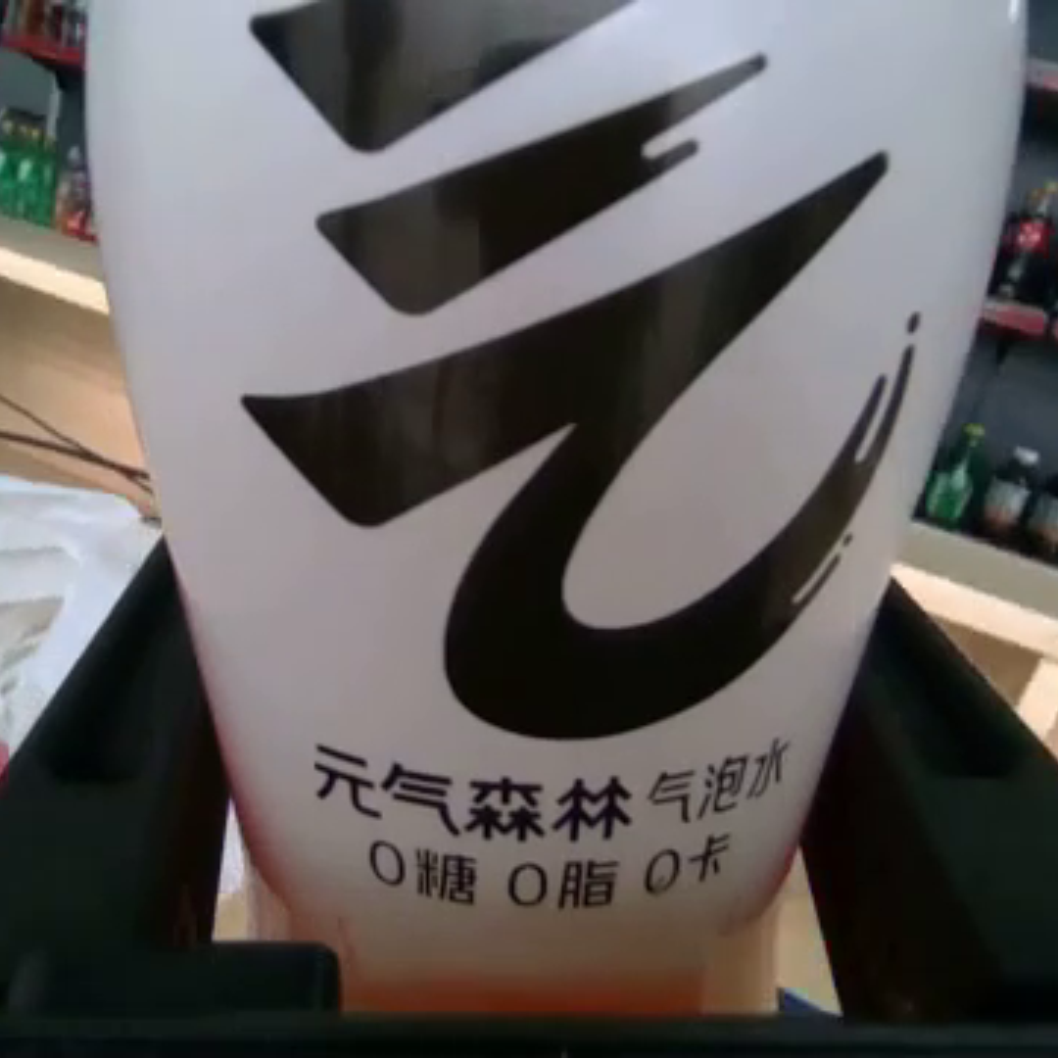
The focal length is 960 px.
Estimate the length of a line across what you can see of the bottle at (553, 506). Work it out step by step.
Actual size ≈ 5.7 cm
Endpoints: (163, 506), (909, 506)
Size in the image = 909 − 163 = 746 px
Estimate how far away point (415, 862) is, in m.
0.08
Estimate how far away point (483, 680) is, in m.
0.07
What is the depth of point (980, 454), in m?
1.81
